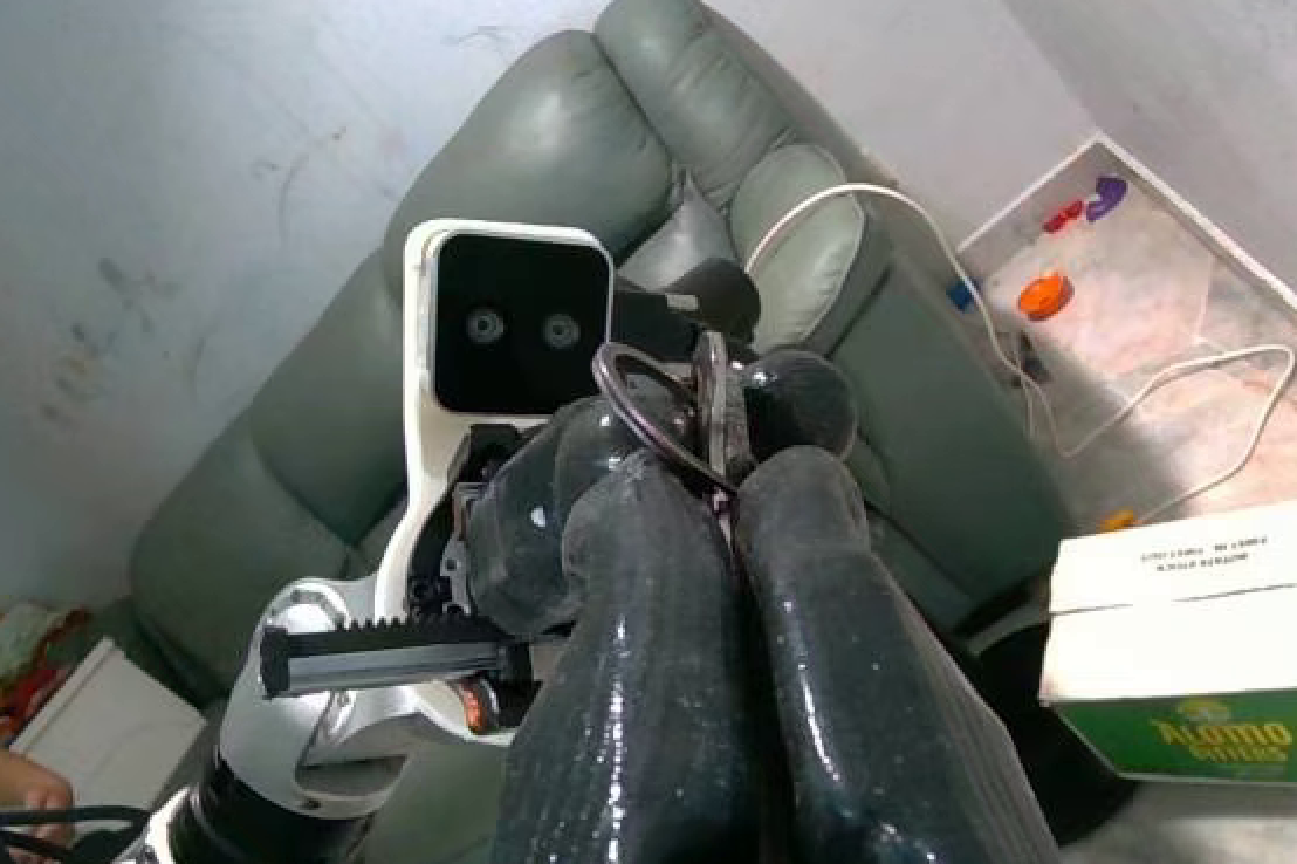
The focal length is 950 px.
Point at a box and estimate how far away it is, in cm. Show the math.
Position in the image: (1241, 647)
Edge pixels: (1236, 513), (1236, 780)
Apparent size = 780 − 513 = 267 px
Real size ≈ 23.3 cm
Depth = focal length × real size ÷ apparent size = 950 × 23.3 ÷ 267 = 82.9 cm
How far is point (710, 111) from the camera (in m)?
1.131
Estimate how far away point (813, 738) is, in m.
0.061
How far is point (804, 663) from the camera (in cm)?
6.5
